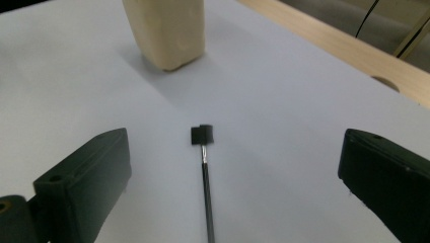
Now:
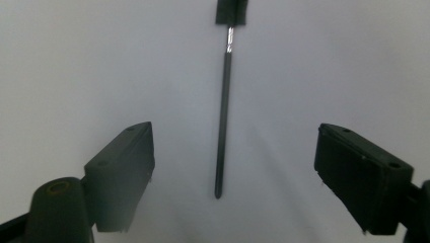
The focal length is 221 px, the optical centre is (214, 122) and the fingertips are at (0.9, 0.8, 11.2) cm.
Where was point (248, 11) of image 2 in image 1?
[214, 134]
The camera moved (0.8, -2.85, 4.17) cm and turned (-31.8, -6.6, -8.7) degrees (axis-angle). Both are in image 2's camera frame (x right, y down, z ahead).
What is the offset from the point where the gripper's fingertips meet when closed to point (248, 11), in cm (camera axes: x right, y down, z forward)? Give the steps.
Match in image 1: (214, 134)
Lens distortion: small
Corrected for the turn = (214, 134) rotated by (31.8, 6.6, 8.7) degrees = (250, 3)
Parallax in y = 3 − 11 = -8 px, too small to triangulate
Depth ≈ 18.1 cm
Right of the camera = (x − centre x) × depth ÷ focal length = (248 − 214) × 18.1 ÷ 221 = 2.8 cm
Down from the camera = (y − centre y) × depth ÷ focal length = (11 − 122) × 18.1 ÷ 221 = -9.1 cm
From the fingertips = (right, down, depth) − fingertips = (2.8, -9.1, 18.1) − (0.9, 0.8, 11.2) = (1.9, -9.9, 6.9) cm
Would the fingertips close on that exact spot? no
